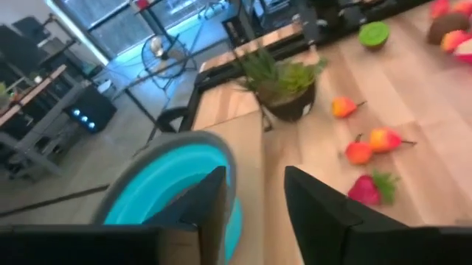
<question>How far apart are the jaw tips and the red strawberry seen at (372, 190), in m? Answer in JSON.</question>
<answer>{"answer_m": 0.207}</answer>
